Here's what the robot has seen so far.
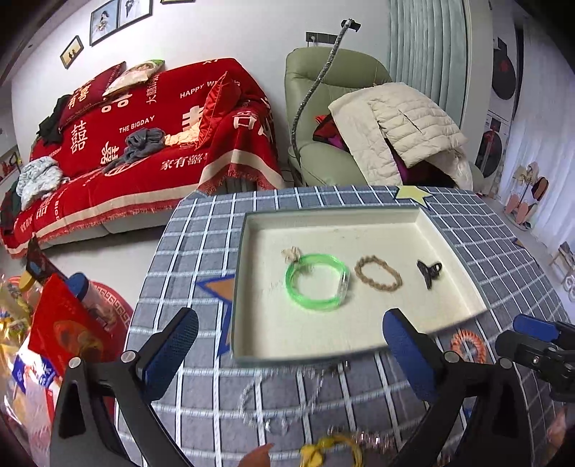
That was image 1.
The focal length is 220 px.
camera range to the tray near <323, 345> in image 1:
20.5 centimeters
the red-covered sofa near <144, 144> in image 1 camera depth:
97.1 centimeters
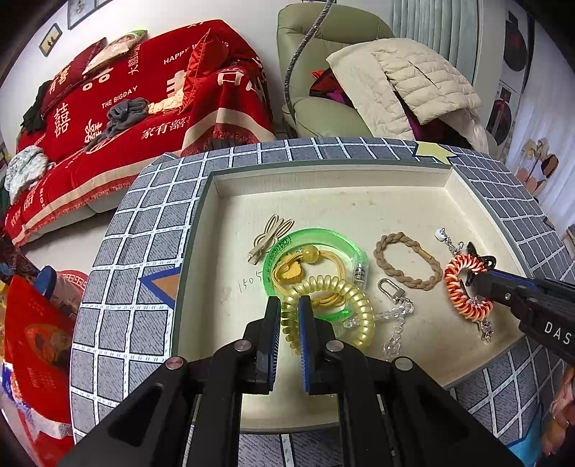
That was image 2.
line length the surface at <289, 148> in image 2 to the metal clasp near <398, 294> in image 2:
23.9 centimeters
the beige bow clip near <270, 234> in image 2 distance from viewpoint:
19.0 centimeters
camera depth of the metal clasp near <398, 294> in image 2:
15.1 centimeters
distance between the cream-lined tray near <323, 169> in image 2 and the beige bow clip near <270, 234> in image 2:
9.0 centimeters
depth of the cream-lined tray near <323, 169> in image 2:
21.7 centimeters
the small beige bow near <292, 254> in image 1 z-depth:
29.7 centimeters
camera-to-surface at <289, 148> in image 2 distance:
29.2 centimeters
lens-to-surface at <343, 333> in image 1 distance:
21.3 centimeters
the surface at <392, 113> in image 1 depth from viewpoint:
58.8 centimeters
